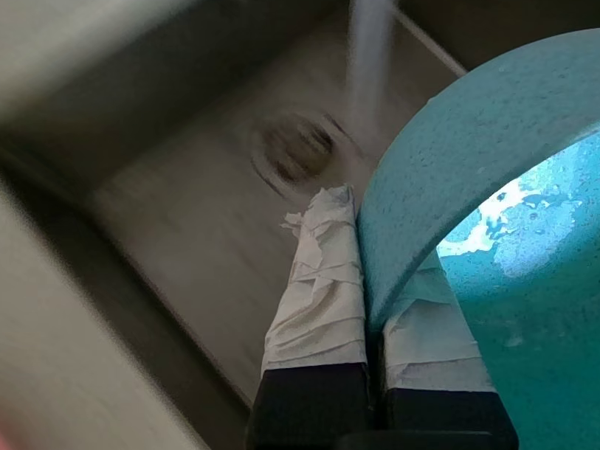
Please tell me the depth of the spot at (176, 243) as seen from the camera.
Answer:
Approximately 55.1 cm
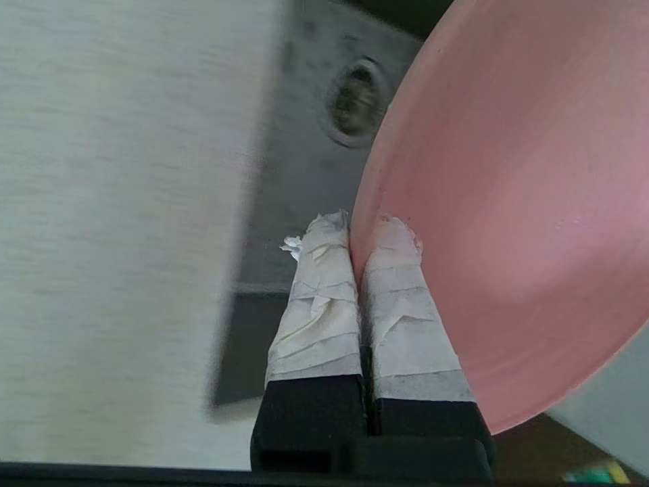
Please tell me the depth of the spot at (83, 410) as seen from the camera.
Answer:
Approximately 26.8 cm
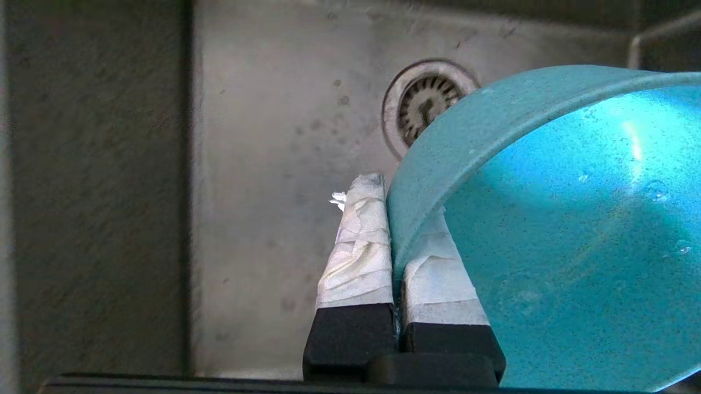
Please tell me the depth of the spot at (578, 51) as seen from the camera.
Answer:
Approximately 39.1 cm
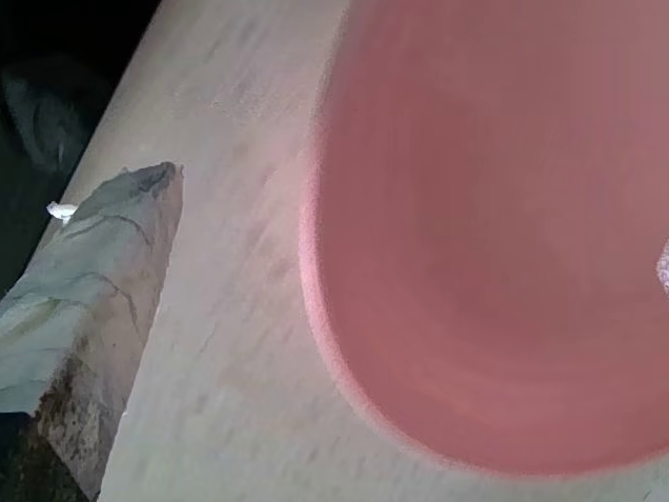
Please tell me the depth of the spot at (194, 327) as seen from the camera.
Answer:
Approximately 16.6 cm
